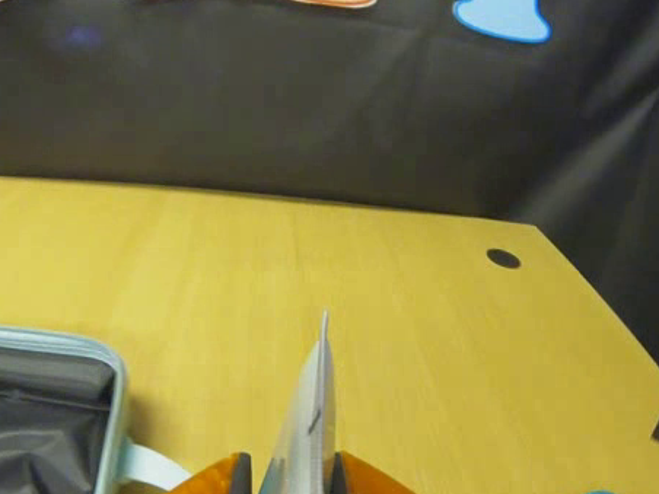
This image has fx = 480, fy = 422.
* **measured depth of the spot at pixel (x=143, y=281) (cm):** 46.3
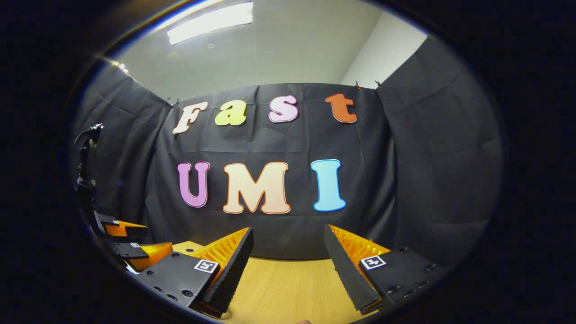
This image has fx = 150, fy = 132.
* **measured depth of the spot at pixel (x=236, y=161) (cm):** 78.4
